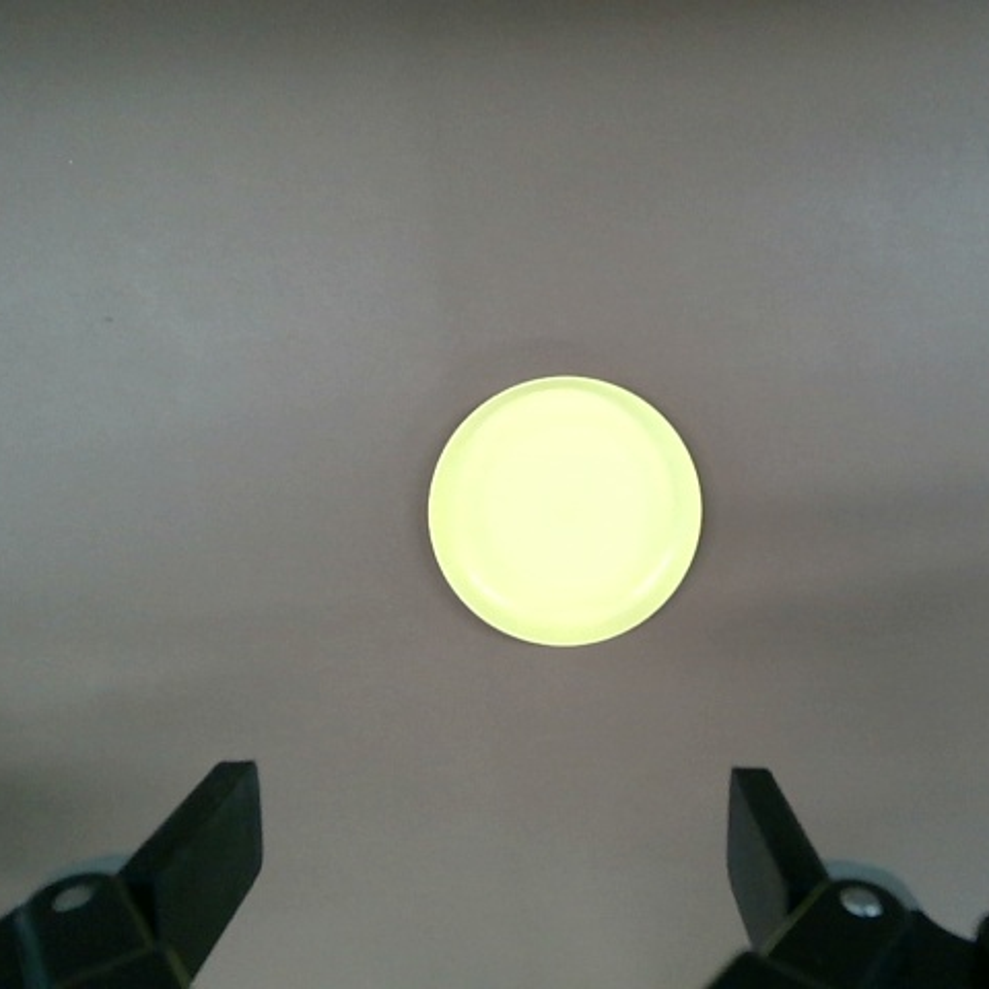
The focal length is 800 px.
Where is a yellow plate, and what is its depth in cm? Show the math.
Pixel: (565, 507)
Edges: (427, 512), (703, 512)
Apparent size = 703 − 427 = 276 px
True size ≈ 18.8 cm
Distance from the camera = focal length × true size / apparent size = 800 × 18.8 / 276 = 54.5 cm
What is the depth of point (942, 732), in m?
0.581
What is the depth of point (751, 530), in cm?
55.9
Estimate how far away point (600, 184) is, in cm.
52.6
